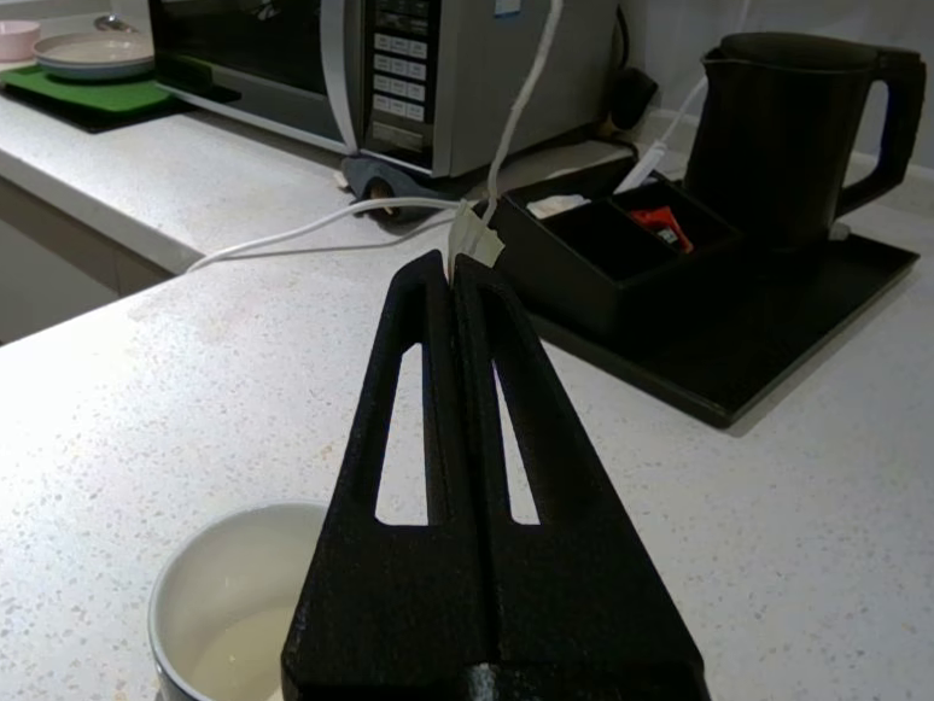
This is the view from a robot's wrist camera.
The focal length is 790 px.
### If the black tray at (768,343) were knocked straight sideways toward the farther of the photo's left and right edges, which edge would it head for, left or right?
Left

### For which would a laser rangefinder at the camera measure a shorter light flight time: the cup at (223,614) or the kettle at (786,139)?
The cup

### If you cropped rows off the top of the photo one at a time, which of the cup at (223,614) or the kettle at (786,139) would disappear first?
The kettle

### Suppose the picture is mirrored left-to-right. Is the cup at (223,614) then to the left or right of the kettle at (786,139)?
Right

### If this image loads line by line from the top down, which of the kettle at (786,139) or the cup at (223,614) appears on screen first?
The kettle

### To start with the leftmost of the two items in the image, which should the arm pick up, the cup at (223,614) or the kettle at (786,139)?
The cup

